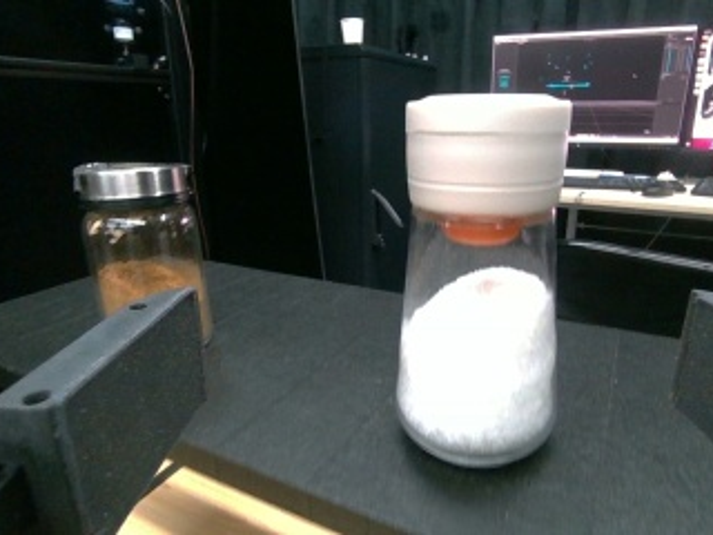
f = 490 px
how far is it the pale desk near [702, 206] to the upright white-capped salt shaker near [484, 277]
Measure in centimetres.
Approximately 136.4 cm.
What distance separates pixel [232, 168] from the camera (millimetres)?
Approximately 1523 mm.
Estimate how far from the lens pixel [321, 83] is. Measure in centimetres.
Approximately 162.4 cm.
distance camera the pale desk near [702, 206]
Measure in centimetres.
Approximately 121.0 cm.
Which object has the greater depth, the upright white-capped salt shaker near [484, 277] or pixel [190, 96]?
Pixel [190, 96].
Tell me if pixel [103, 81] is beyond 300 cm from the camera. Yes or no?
No.
